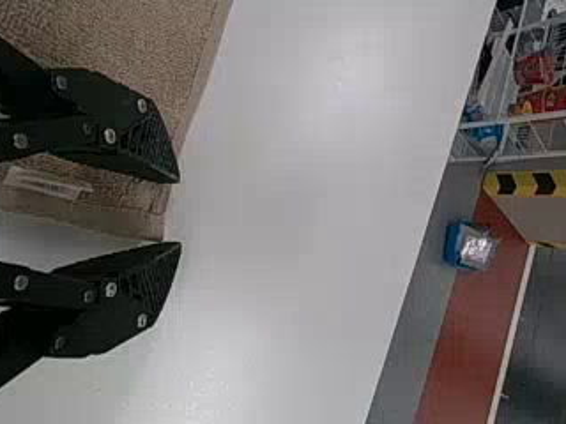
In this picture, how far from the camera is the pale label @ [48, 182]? 7.4 in
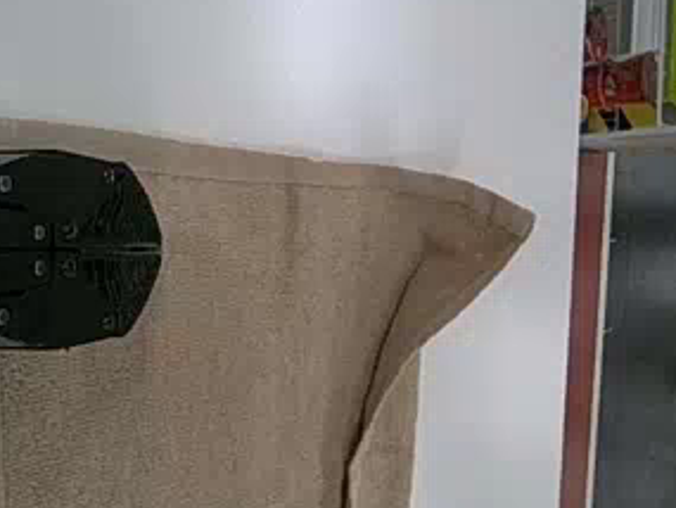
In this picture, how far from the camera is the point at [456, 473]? 17.6 in
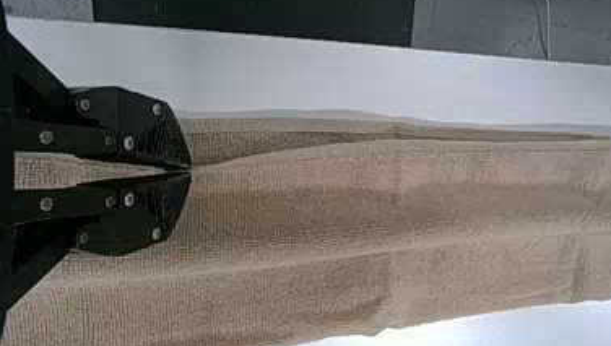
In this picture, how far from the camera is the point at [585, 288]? 12.2 in
